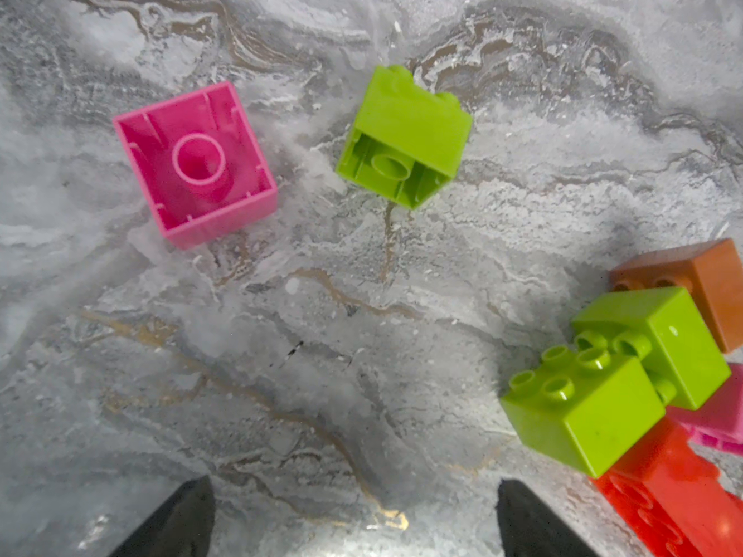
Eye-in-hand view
Quick one: gripper-relative move to the red brick at (x=695, y=526), all three components in centimetres? Format: JSON Use signs: + is right and up and forward.
Answer: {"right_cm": 10.2, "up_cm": -2.1, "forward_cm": 0.8}
what's the in-plane offset to the upturned pink brick at (x=195, y=162) from the tool tip's line
(Unit: centimetres) Format: JSON Count right and up as positive.
Answer: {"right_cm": -4.5, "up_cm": 7.1}
How far left/right, up/down and in/out from the fingertips is the lime brick at (x=403, y=135) in centimetres? Format: JSON Positive means right and up and forward.
Answer: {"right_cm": 1.3, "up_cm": 7.8, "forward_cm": 4.8}
Does the TCP fall short of the upturned pink brick at (x=195, y=162) after 3 cm along its heading? Format: JSON
Answer: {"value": true}
